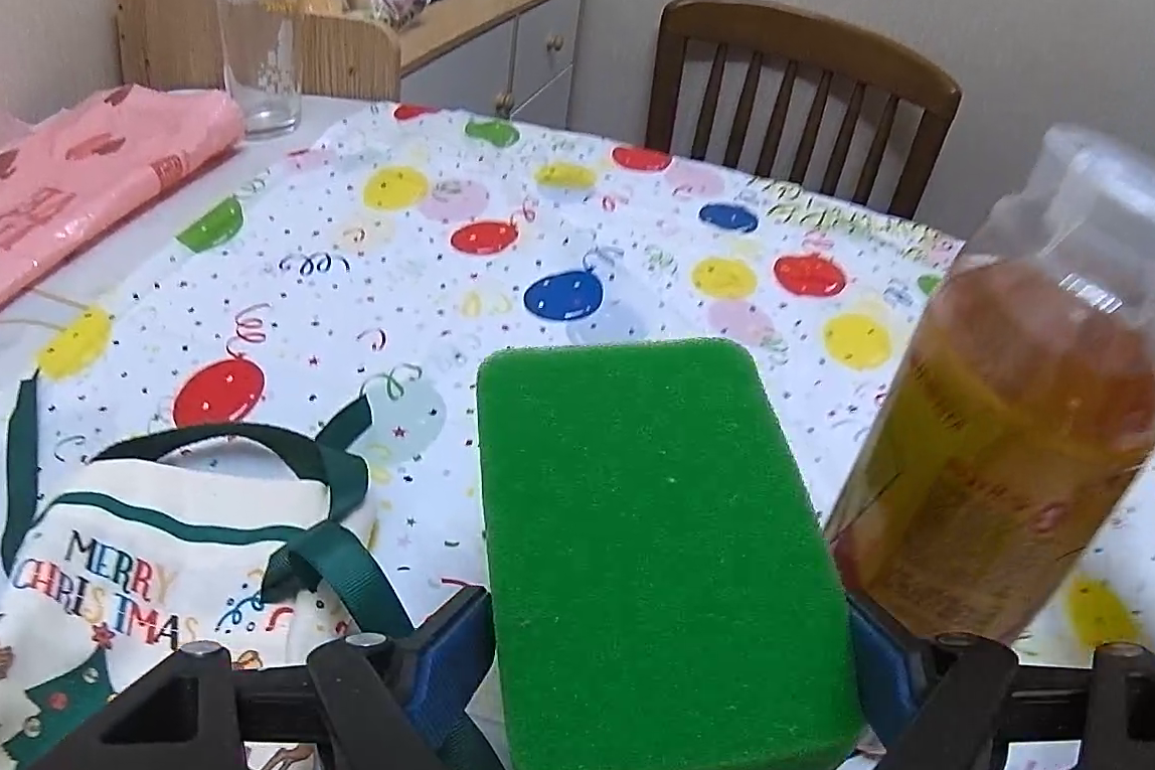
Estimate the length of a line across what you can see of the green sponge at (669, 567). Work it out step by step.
True size ≈ 6.0 cm
Opposite edges: (491, 593), (826, 546)
Size in pixels = sqrt((826 - 491)^2 + (593 - 546)^2) = 338 px
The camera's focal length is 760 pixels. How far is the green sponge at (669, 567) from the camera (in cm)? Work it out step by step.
Distance from the camera = focal length * true size / size in pixels = 760 * 6.0 / 338 = 13.5 cm
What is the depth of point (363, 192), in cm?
41.8
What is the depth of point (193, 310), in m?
0.317
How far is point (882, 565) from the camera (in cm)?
17.1
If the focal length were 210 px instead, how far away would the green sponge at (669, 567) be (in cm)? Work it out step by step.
Distance from the camera = focal length * true size / size in pixels = 210 * 6.0 / 338 = 3.7 cm
